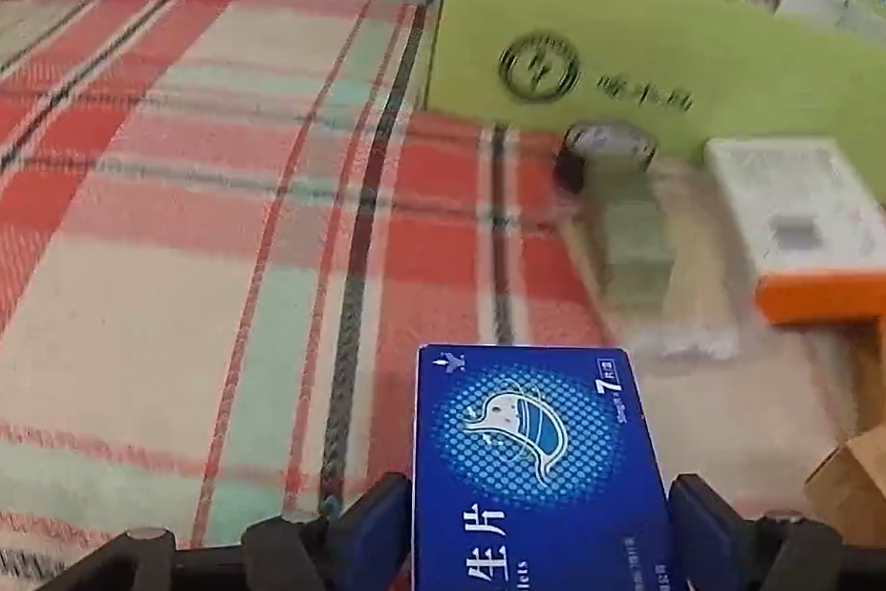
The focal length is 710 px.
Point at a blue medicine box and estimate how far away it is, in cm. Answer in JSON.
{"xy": [550, 576], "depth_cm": 12.6}
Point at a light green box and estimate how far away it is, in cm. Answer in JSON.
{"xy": [550, 40], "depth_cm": 28.8}
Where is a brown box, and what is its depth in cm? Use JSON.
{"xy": [878, 485], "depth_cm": 17.7}
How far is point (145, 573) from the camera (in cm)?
7.8
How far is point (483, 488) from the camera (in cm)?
14.0
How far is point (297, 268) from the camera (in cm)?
22.8
